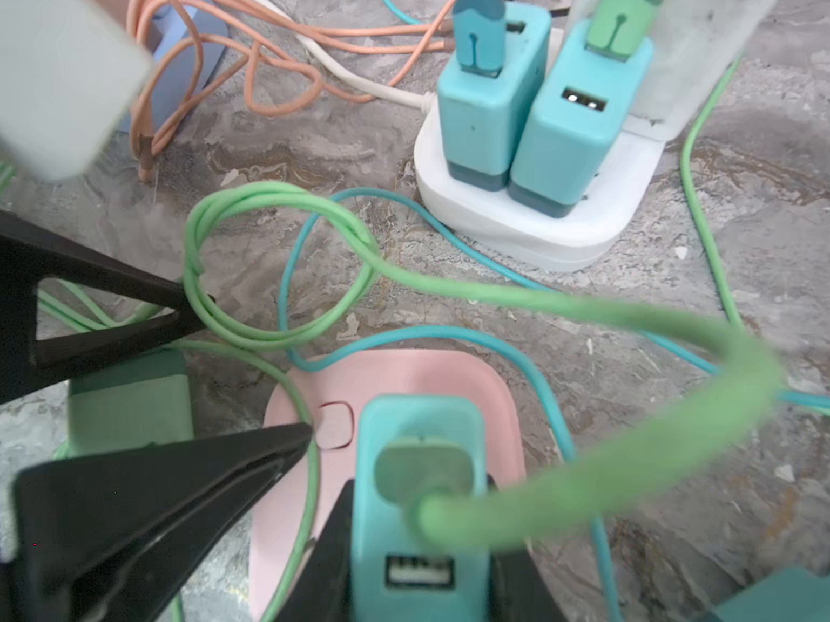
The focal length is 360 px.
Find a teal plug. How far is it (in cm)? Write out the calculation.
Pixel: (480, 25)
Endpoints: (453, 25), (506, 25)
Size in the image = 506 - 453 = 53 px
True size: about 1.4 cm
Distance = focal length * true size / size in the image = 360 * 1.4 / 53 = 9.5 cm
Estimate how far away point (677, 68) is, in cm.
11.9
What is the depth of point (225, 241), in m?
0.203
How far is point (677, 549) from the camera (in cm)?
13.3
